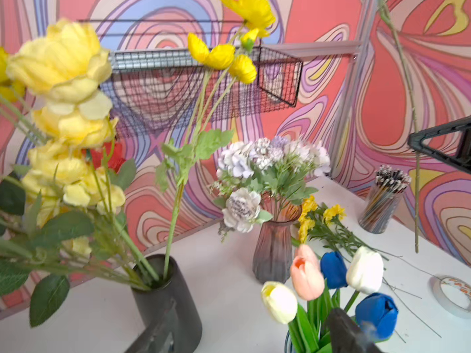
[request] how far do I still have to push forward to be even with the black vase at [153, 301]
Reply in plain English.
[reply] Something like 0.16 m.
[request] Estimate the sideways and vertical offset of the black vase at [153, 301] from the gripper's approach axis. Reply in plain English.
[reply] The gripper should go 0.14 m to the left and 0.19 m down.
